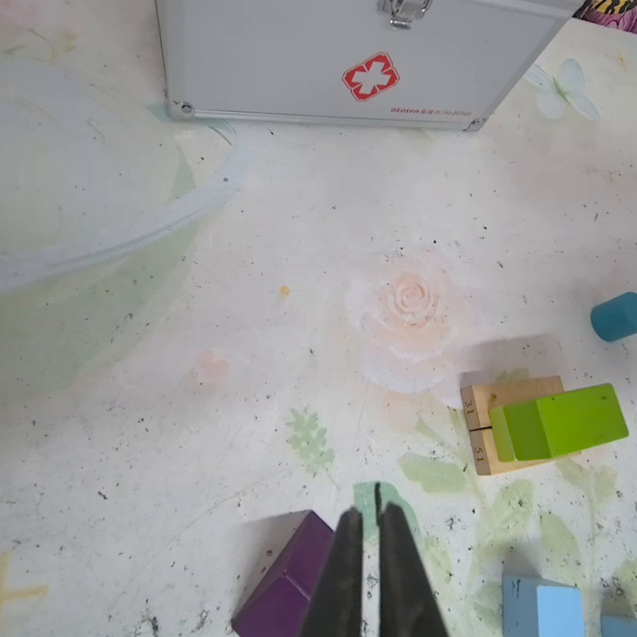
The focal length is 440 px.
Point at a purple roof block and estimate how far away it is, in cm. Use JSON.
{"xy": [270, 615], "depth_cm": 19.6}
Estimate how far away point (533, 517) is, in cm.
27.9
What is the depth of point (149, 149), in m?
0.27
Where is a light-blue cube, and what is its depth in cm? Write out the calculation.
Location: (543, 613)
Endpoints: (504, 617), (583, 617)
Size in the image = 583 - 504 = 79 px
Actual size ≈ 4.1 cm
Distance = focal length × actual size / size in the image = 440 × 4.1 / 79 = 22.8 cm
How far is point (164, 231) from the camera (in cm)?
25.6
